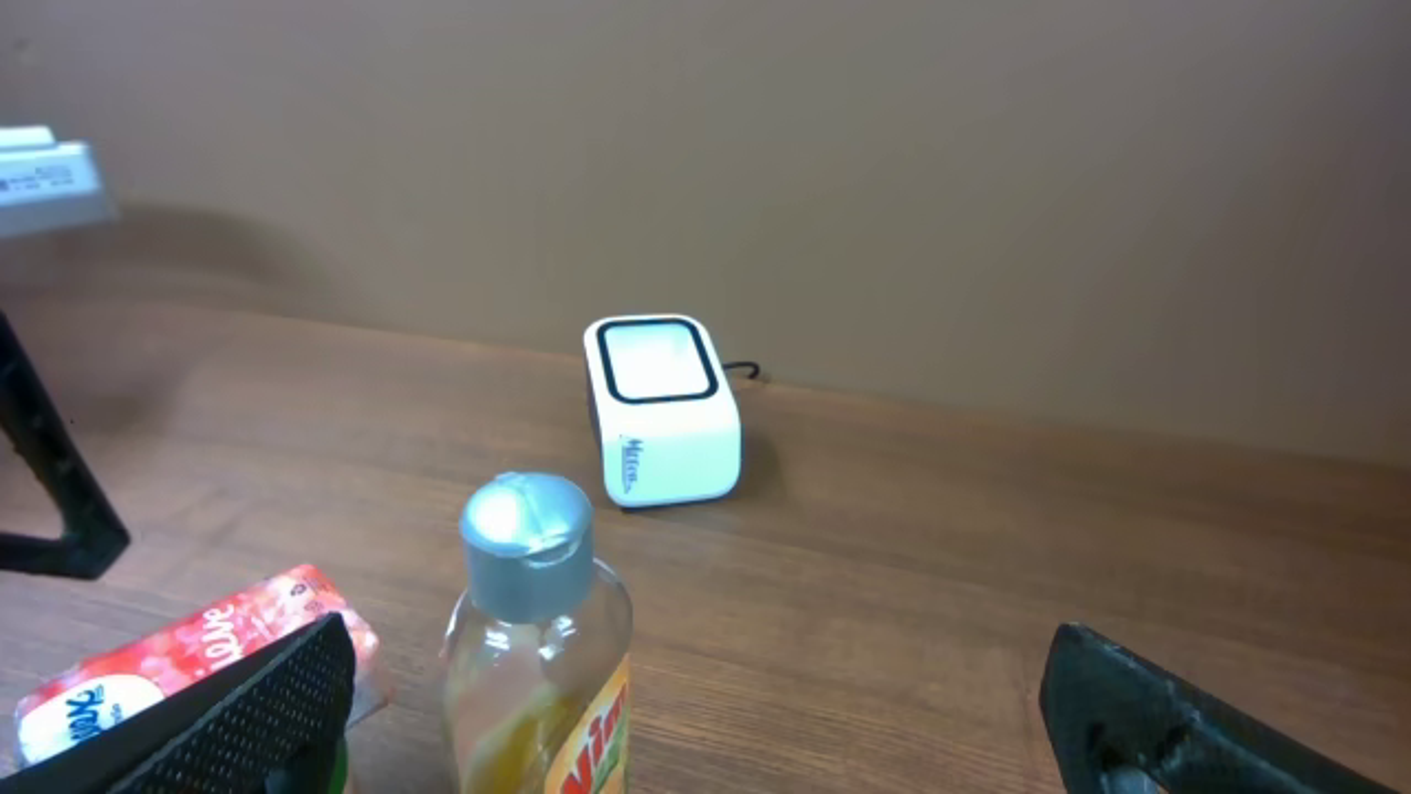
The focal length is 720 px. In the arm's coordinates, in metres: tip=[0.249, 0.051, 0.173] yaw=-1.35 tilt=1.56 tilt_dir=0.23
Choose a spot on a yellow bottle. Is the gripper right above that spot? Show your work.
Yellow bottle: at (541, 620)
Spot straight below the gripper: below the image
Offset right in the image ≈ -0.036 m
Offset up in the image ≈ 0.060 m
Image right, in the arm's axes = (cos(yaw), sin(yaw)) = (cos(-1.35), sin(-1.35)) = (0.219, -0.976)
Image up, in the arm's axes = (-sin(yaw), cos(yaw)) = (0.976, 0.219)
Move = offset right * image right + offset up * image up = -0.036 * (0.219, -0.976) + 0.060 * (0.976, 0.219) = (0.051, 0.048) m
Target = tip + move = (0.249, 0.051) + (0.051, 0.048) = (0.300, 0.099) m
Distance to move = sqrt(0.051^2 + 0.048^2) = 0.070 m
Lined up (within 0.02 m)? 0.070 >= 0.02, so no
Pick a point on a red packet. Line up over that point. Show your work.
Red packet: at (139, 673)
Spot straight below the gripper: below the image
Offset right in the image ≈ -0.143 m
Offset up in the image ≈ 0.064 m
Image right, in the arm's axes = (cos(yaw), sin(yaw)) = (cos(-1.35), sin(-1.35)) = (0.219, -0.976)
Image up, in the arm's axes = (-sin(yaw), cos(yaw)) = (0.976, 0.219)
Move = offset right * image right + offset up * image up = -0.143 * (0.219, -0.976) + 0.064 * (0.976, 0.219) = (0.031, 0.154) m
Target = tip + move = (0.249, 0.051) + (0.031, 0.154) = (0.280, 0.205) m
Distance to move = sqrt(0.031^2 + 0.154^2) = 0.157 m
Lined up already (within 0.02 m)? 0.157 >= 0.02, so no
